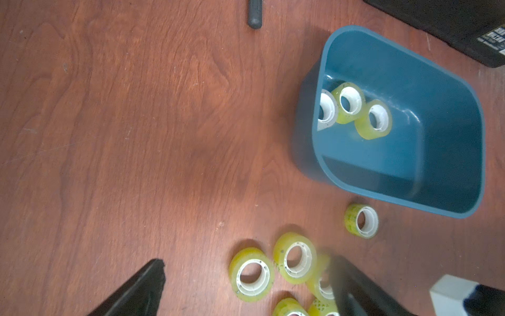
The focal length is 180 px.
Estimate the distance from the fingertips to the roll at (250, 292). -> 12.2 cm
